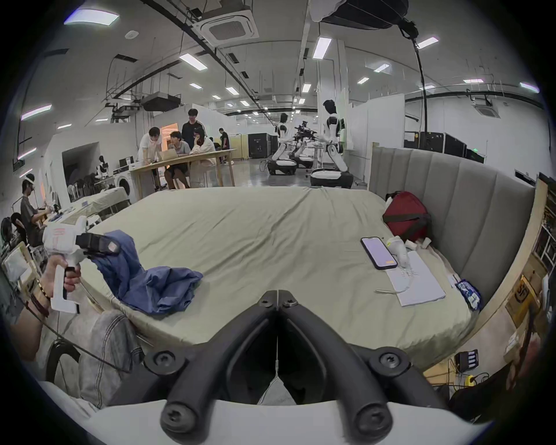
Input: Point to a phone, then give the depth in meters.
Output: (378,251), 0.47 m
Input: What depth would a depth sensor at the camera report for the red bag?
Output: Approx. 0.52 m.
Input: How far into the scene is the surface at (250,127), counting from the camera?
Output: Approx. 7.10 m.
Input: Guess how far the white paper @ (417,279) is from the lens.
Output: Approx. 0.34 m.
